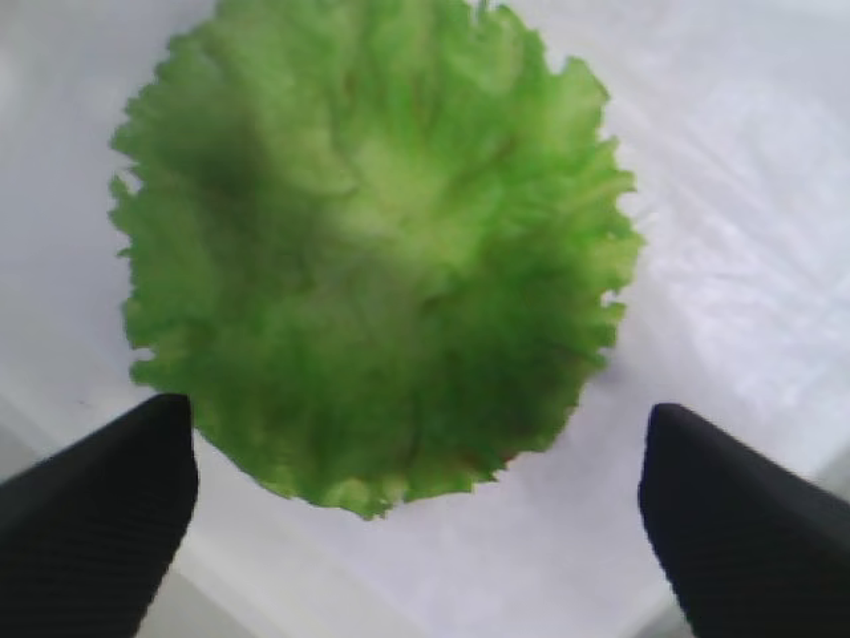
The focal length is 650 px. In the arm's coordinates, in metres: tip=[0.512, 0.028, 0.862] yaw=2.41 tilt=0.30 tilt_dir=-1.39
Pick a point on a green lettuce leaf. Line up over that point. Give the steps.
Green lettuce leaf: pixel (381, 239)
Spot straight below the gripper: (448, 395)
Offset right in the picture ≈ -0.015 m
Offset up in the picture ≈ 0.033 m
Picture right, in the arm's axes = (cos(yaw), sin(yaw)) = (cos(2.41), sin(2.41)) = (-0.744, 0.668)
Picture up, in the arm's axes = (-sin(yaw), cos(yaw)) = (-0.668, -0.744)
Move = offset right · picture right + offset up · picture up = -0.015 · (-0.744, 0.668) + 0.033 · (-0.668, -0.744) = (-0.011, -0.035) m
Goal = tip + move = (0.512, 0.028) + (-0.011, -0.035) = (0.501, -0.007) m
Distance to move = √((-0.011)² + (-0.035)²) = 0.037 m
Already lined up (within 0.02 m)? 0.037 ≥ 0.02, so no
